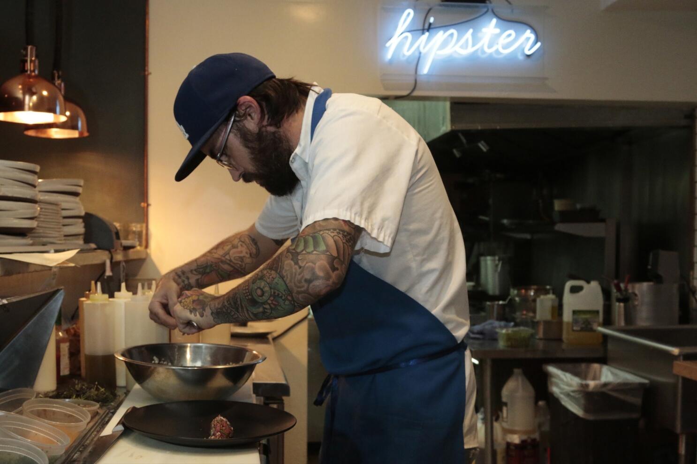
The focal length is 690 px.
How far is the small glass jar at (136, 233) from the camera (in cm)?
308.0
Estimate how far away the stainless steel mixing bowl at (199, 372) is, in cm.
153.0
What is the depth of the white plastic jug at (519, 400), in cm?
357.6
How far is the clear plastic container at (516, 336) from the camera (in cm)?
354.5
